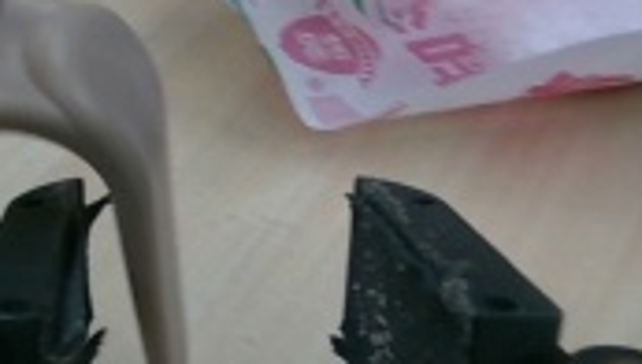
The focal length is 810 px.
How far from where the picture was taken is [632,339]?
0.170m

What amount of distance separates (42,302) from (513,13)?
13.0cm

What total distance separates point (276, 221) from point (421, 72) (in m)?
0.044

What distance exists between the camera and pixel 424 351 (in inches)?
3.43

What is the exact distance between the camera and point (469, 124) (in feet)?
0.677

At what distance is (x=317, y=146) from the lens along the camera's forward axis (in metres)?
0.194

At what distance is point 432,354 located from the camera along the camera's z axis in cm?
8.5

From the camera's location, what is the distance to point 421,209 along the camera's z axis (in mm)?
99

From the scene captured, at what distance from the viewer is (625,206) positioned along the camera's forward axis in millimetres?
195

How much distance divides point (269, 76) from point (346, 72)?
1.39 inches

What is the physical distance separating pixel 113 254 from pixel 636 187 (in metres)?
0.119

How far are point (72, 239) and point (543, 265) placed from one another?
0.385 ft

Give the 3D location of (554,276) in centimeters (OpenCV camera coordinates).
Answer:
(4.6, 1.9, 17.8)

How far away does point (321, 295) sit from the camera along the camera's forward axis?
165 mm

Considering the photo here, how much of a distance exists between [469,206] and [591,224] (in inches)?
1.02

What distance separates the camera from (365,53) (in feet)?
0.585

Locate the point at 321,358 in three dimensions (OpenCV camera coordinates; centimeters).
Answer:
(-0.1, 3.3, 15.5)

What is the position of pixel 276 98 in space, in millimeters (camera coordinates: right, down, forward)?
(-12, -21, 204)
